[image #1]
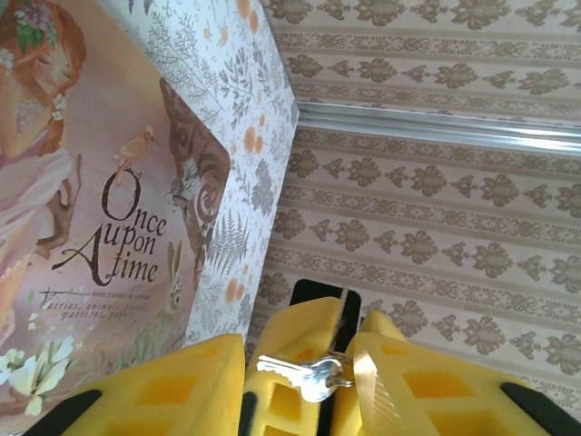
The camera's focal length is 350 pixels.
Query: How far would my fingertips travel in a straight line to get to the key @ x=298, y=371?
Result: 11 mm.
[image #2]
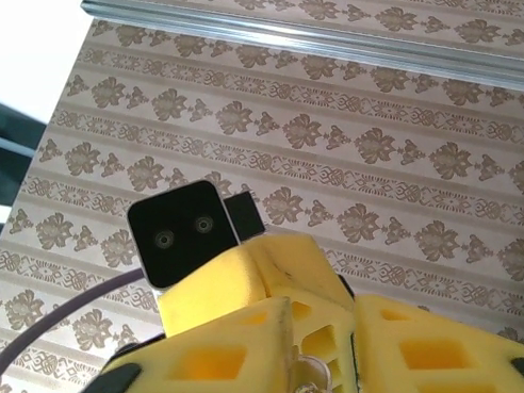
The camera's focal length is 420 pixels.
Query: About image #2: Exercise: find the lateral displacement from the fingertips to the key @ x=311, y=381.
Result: 3 mm left.
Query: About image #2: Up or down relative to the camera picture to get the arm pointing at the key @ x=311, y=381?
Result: Down.
